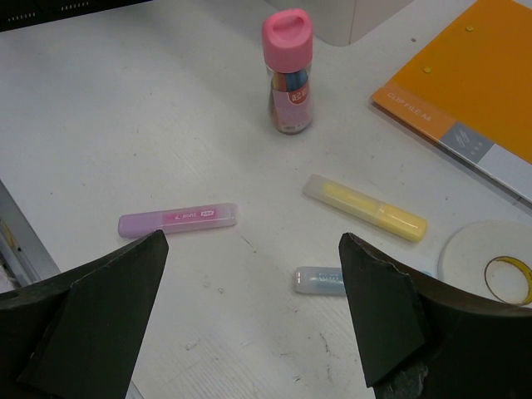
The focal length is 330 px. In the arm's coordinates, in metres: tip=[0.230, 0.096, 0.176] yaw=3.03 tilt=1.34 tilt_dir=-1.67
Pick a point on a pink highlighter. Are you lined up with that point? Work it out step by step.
Pink highlighter: pixel (178, 219)
Where the gripper would land if it went straight down: (273, 300)
Offset right in the image ≈ -0.092 m
Offset up in the image ≈ 0.075 m
Image right, in the arm's axes = (cos(yaw), sin(yaw)) = (cos(3.03), sin(3.03)) = (-0.994, 0.111)
Image up, in the arm's axes = (-sin(yaw), cos(yaw)) = (-0.111, -0.994)
Move = offset right · image right + offset up · image up = -0.092 · (-0.994, 0.111) + 0.075 · (-0.111, -0.994) = (0.083, -0.085) m
Target = tip + move = (0.230, 0.096) + (0.083, -0.085) = (0.313, 0.011) m
Length of the move = √(0.083² + (-0.085)²) = 0.119 m
Lined up (within 0.02 m)? 0.119 ≥ 0.02, so no
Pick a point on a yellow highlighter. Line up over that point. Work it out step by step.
Yellow highlighter: pixel (364, 207)
Where the gripper would land if it went straight down: (273, 300)
Offset right in the image ≈ 0.087 m
Offset up in the image ≈ 0.081 m
Image right, in the arm's axes = (cos(yaw), sin(yaw)) = (cos(3.03), sin(3.03)) = (-0.994, 0.111)
Image up, in the arm's axes = (-sin(yaw), cos(yaw)) = (-0.111, -0.994)
Move = offset right · image right + offset up · image up = 0.087 · (-0.994, 0.111) + 0.081 · (-0.111, -0.994) = (-0.095, -0.071) m
Target = tip + move = (0.230, 0.096) + (-0.095, -0.071) = (0.135, 0.025) m
Length of the move = √((-0.095)² + (-0.071)²) = 0.119 m
Lined up before the move (within 0.02 m)? 0.119 ≥ 0.02, so no
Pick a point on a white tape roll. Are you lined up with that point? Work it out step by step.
White tape roll: pixel (490, 253)
Where the gripper would land if it went straight down: (273, 300)
Offset right in the image ≈ 0.193 m
Offset up in the image ≈ 0.035 m
Image right, in the arm's axes = (cos(yaw), sin(yaw)) = (cos(3.03), sin(3.03)) = (-0.994, 0.111)
Image up, in the arm's axes = (-sin(yaw), cos(yaw)) = (-0.111, -0.994)
Move = offset right · image right + offset up · image up = 0.193 · (-0.994, 0.111) + 0.035 · (-0.111, -0.994) = (-0.196, -0.013) m
Target = tip + move = (0.230, 0.096) + (-0.196, -0.013) = (0.034, 0.083) m
Length of the move = √((-0.196)² + (-0.013)²) = 0.196 m
Lined up (within 0.02 m)? 0.196 ≥ 0.02, so no
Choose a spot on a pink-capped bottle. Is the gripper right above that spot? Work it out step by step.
Pink-capped bottle: pixel (288, 71)
Where the gripper would land if it went straight down: (273, 300)
Offset right in the image ≈ 0.020 m
Offset up in the image ≈ 0.172 m
Image right, in the arm's axes = (cos(yaw), sin(yaw)) = (cos(3.03), sin(3.03)) = (-0.994, 0.111)
Image up, in the arm's axes = (-sin(yaw), cos(yaw)) = (-0.111, -0.994)
Move = offset right · image right + offset up · image up = 0.020 · (-0.994, 0.111) + 0.172 · (-0.111, -0.994) = (-0.039, -0.169) m
Target = tip + move = (0.230, 0.096) + (-0.039, -0.169) = (0.191, -0.073) m
Length of the move = √((-0.039)² + (-0.169)²) = 0.173 m
Lined up (within 0.02 m)? 0.173 ≥ 0.02, so no
